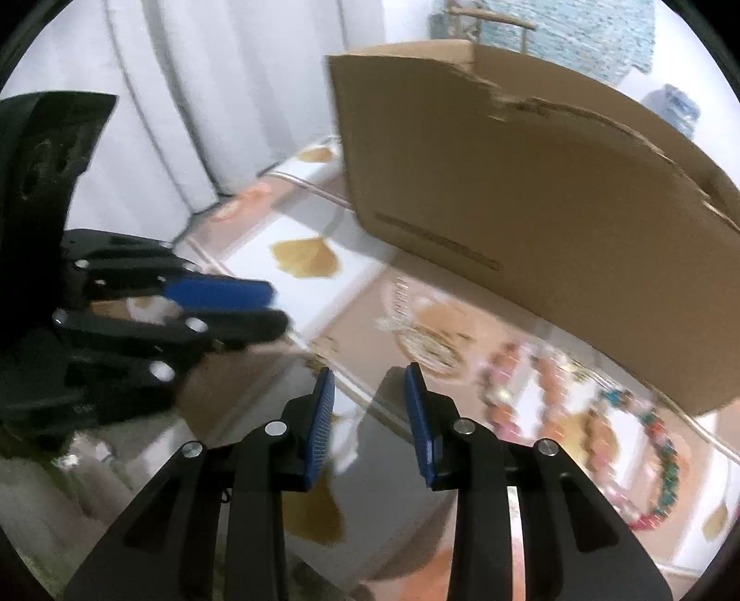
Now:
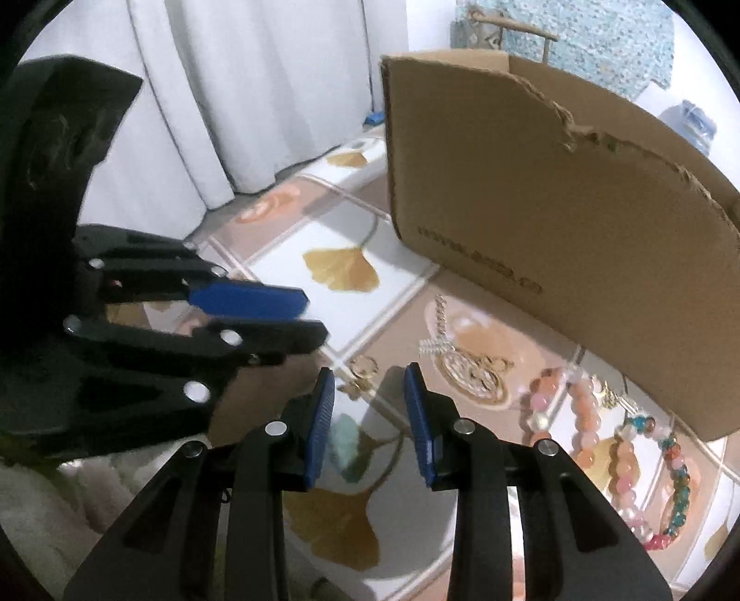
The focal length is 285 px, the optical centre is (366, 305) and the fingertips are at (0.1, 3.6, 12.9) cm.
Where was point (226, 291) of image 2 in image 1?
[200, 285]
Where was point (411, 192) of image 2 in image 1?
[366, 179]
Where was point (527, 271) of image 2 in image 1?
[486, 249]
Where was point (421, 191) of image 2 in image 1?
[374, 178]
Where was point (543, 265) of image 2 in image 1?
[502, 242]
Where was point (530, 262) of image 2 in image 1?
[488, 240]
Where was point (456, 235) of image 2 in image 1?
[413, 219]
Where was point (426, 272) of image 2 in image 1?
[386, 256]
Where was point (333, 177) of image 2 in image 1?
[301, 173]
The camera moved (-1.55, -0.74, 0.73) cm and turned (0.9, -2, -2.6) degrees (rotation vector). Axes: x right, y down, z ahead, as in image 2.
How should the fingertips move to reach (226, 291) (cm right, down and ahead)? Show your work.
In image 1: (200, 285)
Lens distortion: too large to triangulate
Depth ≈ 11.9 cm
Right of the camera ≈ -6.4 cm
Down from the camera ≈ -0.6 cm
Offset = (right, down, depth) - fingertips = (-6.4, -0.6, 11.9) - (0.1, 3.6, 12.9) = (-6.5, -4.2, -1.0) cm
Would the fingertips close on that exact spot? no
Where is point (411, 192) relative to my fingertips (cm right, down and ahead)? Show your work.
In image 1: (366, 179)
Lens distortion: too large to triangulate
Depth ≈ 13.9 cm
Right of the camera ≈ 2.3 cm
Down from the camera ≈ -5.9 cm
Offset = (right, down, depth) - fingertips = (2.3, -5.9, 13.9) - (0.1, 3.6, 12.9) = (2.2, -9.5, 1.0) cm
Would the fingertips close on that exact spot? no
